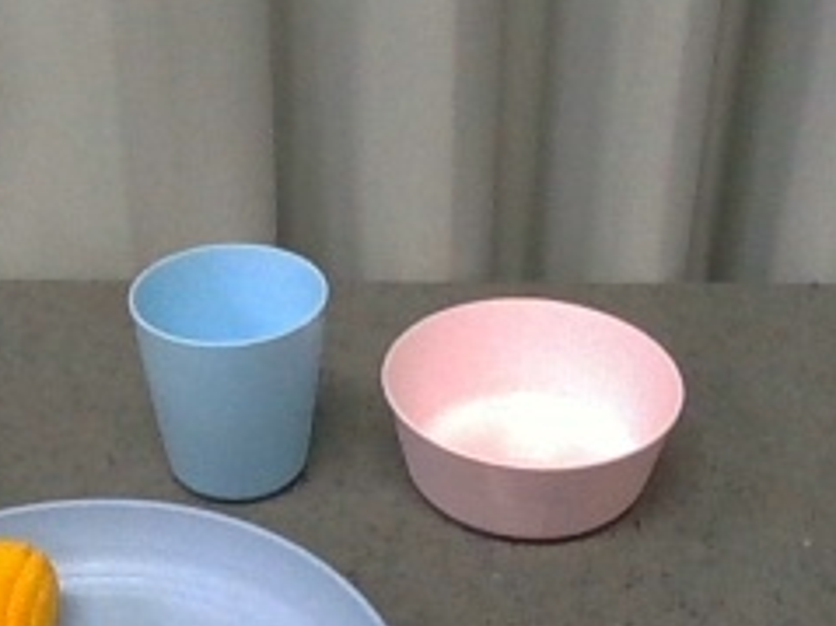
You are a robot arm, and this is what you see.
**How much jaw opening does the pink bowl require in cm? A rough figure will do.**
11 centimeters or so.

**What is the depth value of the light blue cup in cm? A rough figure will do.**
Roughly 51 centimeters.

**how far is it the light blue cup at (204,358) to the pink bowl at (536,403)
Use cm. A rough figure will do.**
approx 16 centimeters

**Could you estimate how far the pink bowl is from the camera in cm? A rough figure will do.**
Close to 60 centimeters.

